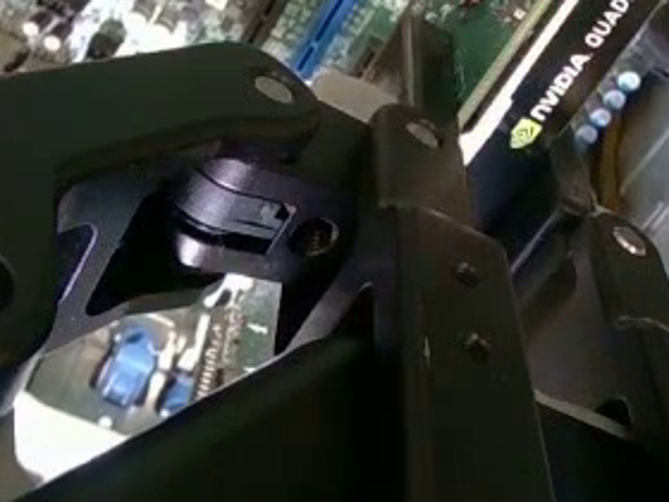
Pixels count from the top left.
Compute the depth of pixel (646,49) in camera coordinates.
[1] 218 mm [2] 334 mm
[2]
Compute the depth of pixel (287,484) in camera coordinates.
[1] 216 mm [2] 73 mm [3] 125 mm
[2]
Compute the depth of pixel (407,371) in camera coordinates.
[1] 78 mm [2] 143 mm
[1]
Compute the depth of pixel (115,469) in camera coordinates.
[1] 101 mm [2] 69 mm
[2]
